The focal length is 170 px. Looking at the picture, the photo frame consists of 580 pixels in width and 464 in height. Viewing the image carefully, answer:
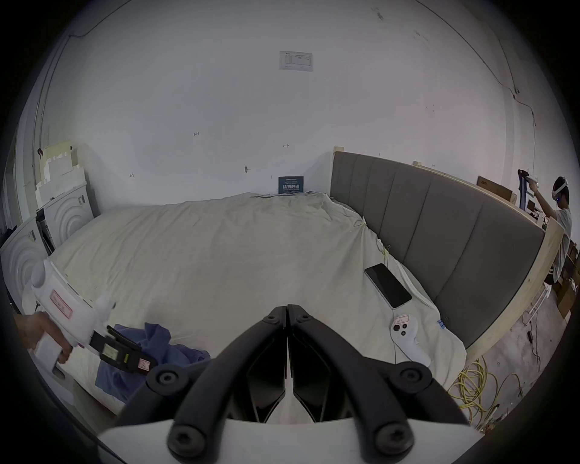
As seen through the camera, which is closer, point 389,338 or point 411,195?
point 389,338

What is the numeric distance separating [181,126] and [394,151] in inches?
64.17

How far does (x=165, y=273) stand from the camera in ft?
1.426

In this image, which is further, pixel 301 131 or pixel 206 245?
pixel 301 131

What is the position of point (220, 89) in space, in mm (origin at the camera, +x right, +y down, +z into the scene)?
(-453, -933, 800)

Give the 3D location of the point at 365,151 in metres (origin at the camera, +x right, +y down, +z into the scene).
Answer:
(0.568, -0.619, 1.135)

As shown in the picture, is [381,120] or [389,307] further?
[381,120]

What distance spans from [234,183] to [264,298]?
953 millimetres

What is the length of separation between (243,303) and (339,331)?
22.7 cm

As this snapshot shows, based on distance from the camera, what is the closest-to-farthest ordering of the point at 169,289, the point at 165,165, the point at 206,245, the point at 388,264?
the point at 169,289, the point at 388,264, the point at 206,245, the point at 165,165

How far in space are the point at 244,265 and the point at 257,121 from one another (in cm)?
94.8

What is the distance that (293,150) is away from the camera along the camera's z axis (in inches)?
42.59

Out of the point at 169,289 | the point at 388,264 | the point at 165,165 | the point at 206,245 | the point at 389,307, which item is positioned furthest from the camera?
the point at 165,165

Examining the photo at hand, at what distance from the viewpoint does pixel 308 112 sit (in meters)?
0.963

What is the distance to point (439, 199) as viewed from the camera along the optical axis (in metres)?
0.312

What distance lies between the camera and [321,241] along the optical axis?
23.18 inches

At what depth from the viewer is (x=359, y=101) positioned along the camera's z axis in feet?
3.087

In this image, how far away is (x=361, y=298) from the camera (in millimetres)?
380

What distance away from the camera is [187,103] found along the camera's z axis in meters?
0.797

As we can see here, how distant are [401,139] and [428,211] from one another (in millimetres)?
1198

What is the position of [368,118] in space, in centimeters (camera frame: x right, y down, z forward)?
(58.4, -84.8, 101.3)

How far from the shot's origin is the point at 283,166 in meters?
1.127

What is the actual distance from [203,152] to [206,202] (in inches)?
13.80
